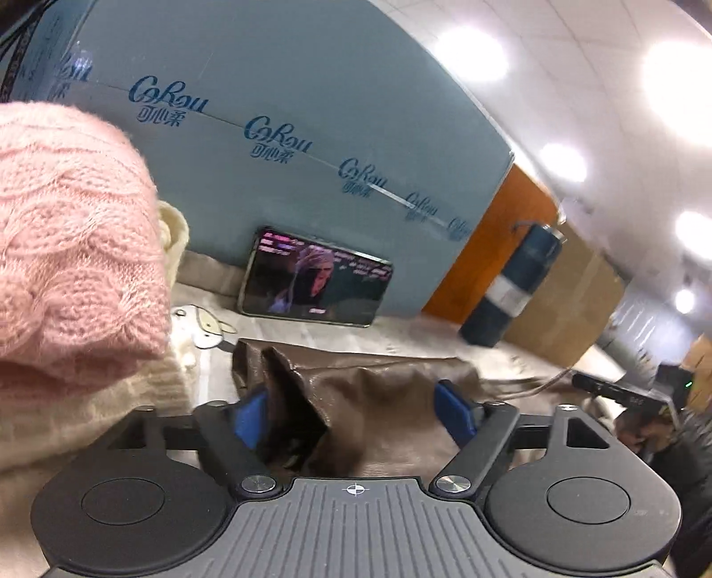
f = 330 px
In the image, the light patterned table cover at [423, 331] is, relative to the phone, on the right.
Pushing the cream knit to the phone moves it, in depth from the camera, farther
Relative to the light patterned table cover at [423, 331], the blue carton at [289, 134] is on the left in the image.
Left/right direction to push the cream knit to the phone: right.
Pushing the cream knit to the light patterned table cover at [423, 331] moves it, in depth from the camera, farther
